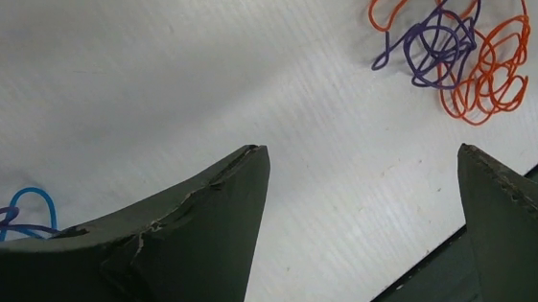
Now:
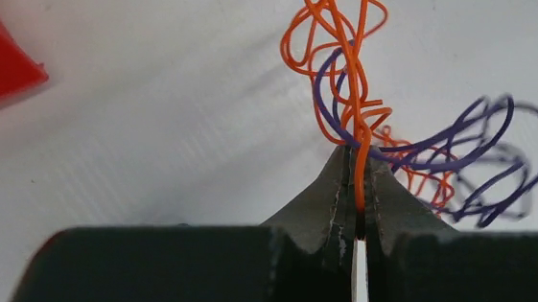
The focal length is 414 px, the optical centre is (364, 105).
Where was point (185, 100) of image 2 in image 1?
[30, 29]
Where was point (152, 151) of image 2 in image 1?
out of view
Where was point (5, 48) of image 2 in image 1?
out of view
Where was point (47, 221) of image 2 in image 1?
out of view
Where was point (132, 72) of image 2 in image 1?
out of view
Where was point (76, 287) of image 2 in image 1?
on the gripper
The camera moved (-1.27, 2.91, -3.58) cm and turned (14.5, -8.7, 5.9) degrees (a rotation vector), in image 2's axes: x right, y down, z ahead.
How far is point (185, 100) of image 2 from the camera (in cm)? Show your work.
Match in image 1: (30, 29)
Lens distortion: small
Corrected for the turn = (30, 29) rotated by (-14.5, 8.7, -5.9) degrees = (124, 165)
Parallax in y = 165 - 100 = 65 px
Pixels from centre = 165 - 105 = 60 px
Depth = (focal length * move down - pixels from centre * move ahead) / parallax = (414 * 2.91 - 60 * (-3.58)) / 65 = (1204.74 - (-214.8)) / 65 = 1419.54 / 65 = 21.8 cm
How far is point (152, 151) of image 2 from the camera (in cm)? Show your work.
Match in image 1: out of view, so can't triangulate
Depth ~ 21.4 cm
